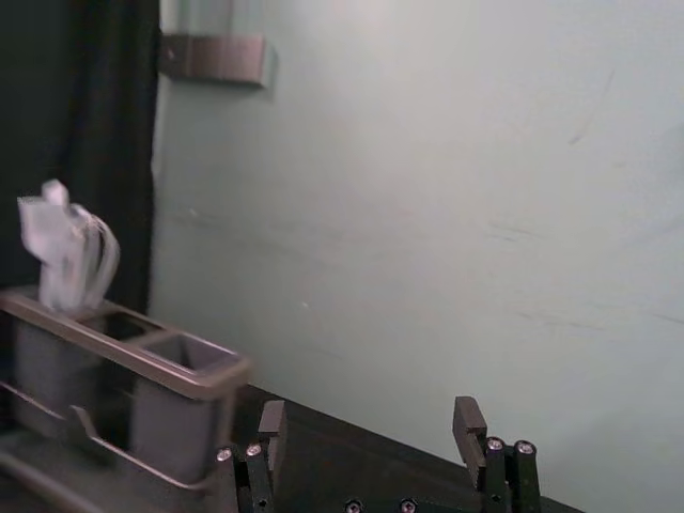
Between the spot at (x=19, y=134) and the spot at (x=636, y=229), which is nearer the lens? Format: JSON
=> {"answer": "spot at (x=636, y=229)"}
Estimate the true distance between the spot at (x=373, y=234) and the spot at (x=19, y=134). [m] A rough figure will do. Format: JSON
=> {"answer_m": 0.70}
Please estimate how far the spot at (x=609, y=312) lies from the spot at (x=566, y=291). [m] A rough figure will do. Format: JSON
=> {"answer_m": 0.07}
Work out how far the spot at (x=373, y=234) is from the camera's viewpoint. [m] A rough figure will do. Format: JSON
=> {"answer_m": 0.83}
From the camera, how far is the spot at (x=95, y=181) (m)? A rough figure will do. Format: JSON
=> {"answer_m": 0.91}
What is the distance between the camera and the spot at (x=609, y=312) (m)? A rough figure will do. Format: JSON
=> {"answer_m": 0.70}
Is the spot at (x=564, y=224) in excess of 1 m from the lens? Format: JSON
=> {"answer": false}
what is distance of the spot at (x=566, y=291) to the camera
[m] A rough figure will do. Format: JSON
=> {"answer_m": 0.72}
